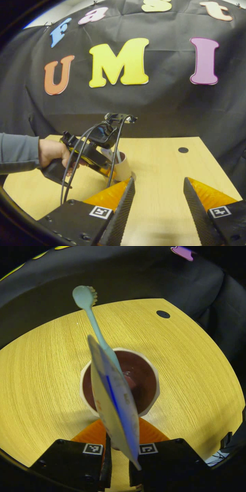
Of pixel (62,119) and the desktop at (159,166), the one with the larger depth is pixel (62,119).
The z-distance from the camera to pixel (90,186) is 40.0cm.
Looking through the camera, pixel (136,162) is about 50.8cm away.
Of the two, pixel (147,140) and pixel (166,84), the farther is pixel (147,140).
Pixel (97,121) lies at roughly 77.7cm from the camera.
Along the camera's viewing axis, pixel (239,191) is 46.0cm out.
